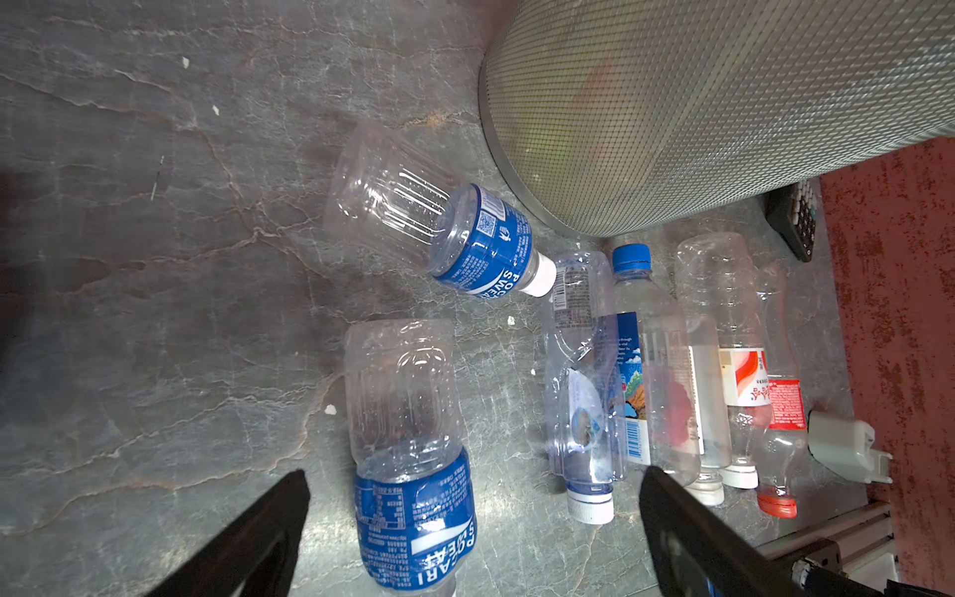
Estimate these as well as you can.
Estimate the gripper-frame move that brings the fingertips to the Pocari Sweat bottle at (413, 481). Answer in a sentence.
Measured from the fingertips in the gripper's frame, the Pocari Sweat bottle at (413, 481) lies 3.0 centimetres left, 6.1 centimetres down and 4.5 centimetres forward.
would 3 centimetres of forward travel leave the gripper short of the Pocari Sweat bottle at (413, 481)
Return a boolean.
True
